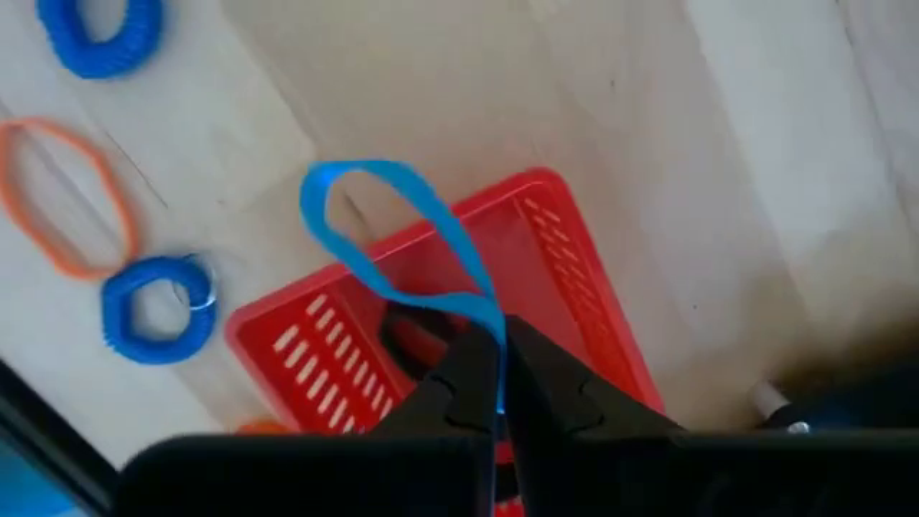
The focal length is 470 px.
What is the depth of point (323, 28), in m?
0.17
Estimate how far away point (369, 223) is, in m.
0.19
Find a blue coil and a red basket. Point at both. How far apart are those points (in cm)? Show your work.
Blue coil: pixel (148, 351), depth ≈ 20.5 cm
Red basket: pixel (302, 335), depth ≈ 17.2 cm
Offset across the image ≈ 8.0 cm
Depth offset = 20.5 - 17.2 = 3.3 cm
Total distance = √(offset across the image² + depth offset²) = √(8.0² + 3.3²) = 8.7 cm
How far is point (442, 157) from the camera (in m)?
0.18
